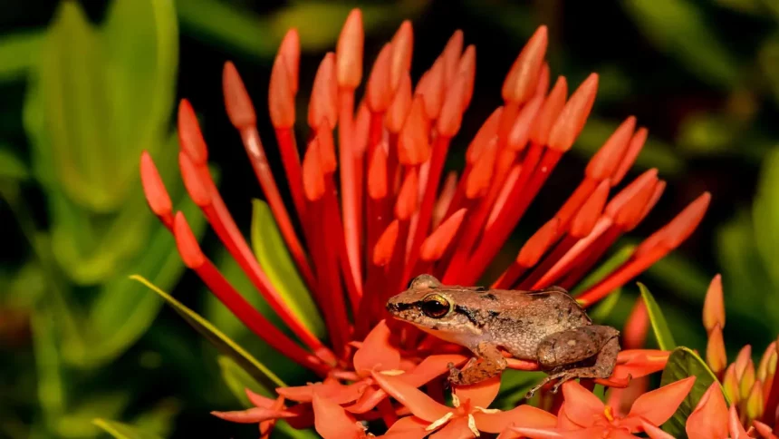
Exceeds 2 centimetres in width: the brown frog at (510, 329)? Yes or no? No
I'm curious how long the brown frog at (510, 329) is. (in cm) Around 2.4 centimetres
